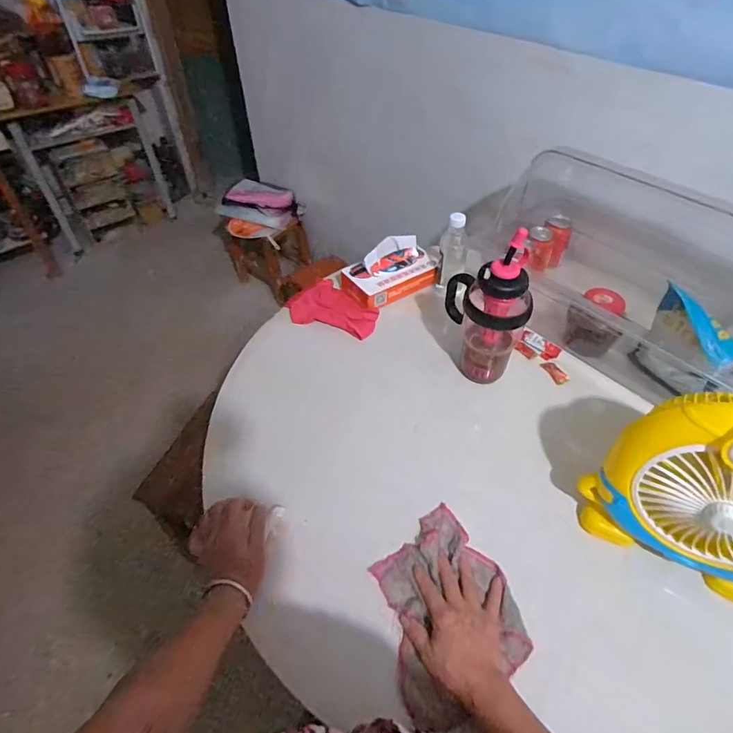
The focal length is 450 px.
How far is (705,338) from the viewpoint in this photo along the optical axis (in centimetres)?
64.3

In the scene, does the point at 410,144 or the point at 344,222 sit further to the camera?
the point at 344,222

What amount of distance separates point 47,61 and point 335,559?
235.8 cm

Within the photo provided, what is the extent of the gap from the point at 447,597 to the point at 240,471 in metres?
0.34

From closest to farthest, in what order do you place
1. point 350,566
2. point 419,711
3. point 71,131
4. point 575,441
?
point 419,711 < point 350,566 < point 575,441 < point 71,131

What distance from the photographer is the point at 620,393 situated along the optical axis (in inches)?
32.01

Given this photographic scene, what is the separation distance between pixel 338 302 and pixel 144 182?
2.06 meters

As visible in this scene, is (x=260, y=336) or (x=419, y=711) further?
(x=260, y=336)

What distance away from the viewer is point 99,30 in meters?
1.92

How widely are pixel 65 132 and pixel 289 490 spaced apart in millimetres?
2105

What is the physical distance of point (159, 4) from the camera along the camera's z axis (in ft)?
6.75

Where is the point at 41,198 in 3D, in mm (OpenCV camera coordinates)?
(-1488, -787, 2123)

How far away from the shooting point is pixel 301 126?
1641 mm

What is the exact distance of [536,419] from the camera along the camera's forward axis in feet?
2.51

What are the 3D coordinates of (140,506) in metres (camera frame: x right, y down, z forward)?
(-0.519, 0.319, 1.137)

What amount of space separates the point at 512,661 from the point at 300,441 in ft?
1.33

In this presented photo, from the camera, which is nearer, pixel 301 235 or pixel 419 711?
pixel 419 711

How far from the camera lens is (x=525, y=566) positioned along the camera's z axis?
0.63 metres

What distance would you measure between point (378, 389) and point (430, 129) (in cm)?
121.9

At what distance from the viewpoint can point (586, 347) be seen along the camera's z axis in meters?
0.85

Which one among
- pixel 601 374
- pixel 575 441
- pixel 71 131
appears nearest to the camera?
pixel 575 441

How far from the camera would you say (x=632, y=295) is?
0.96 meters

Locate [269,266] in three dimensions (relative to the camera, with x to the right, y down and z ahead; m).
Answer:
(-0.397, -0.429, 1.888)
